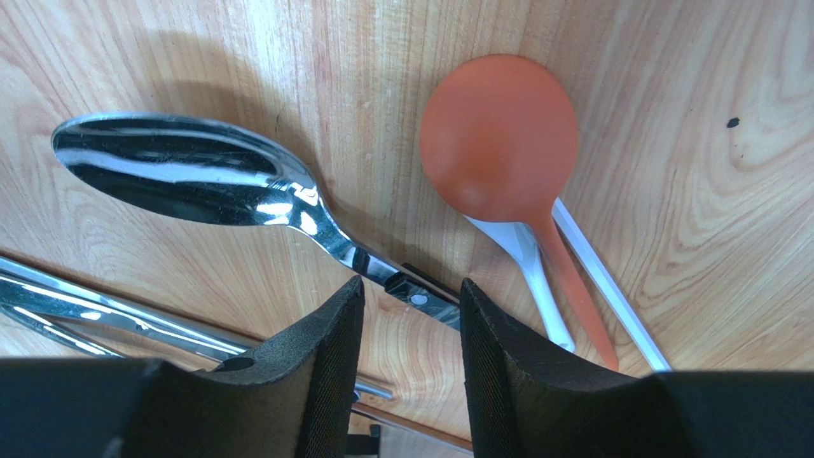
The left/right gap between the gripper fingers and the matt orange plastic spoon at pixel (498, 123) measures 23mm to the right.
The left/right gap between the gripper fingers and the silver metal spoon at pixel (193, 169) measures 58mm to the left.
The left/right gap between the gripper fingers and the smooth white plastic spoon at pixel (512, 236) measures 34mm to the right.
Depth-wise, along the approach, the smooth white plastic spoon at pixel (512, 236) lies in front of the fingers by 5mm.
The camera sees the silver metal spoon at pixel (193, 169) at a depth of 110mm.
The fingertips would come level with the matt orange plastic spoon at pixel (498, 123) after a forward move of 8mm.
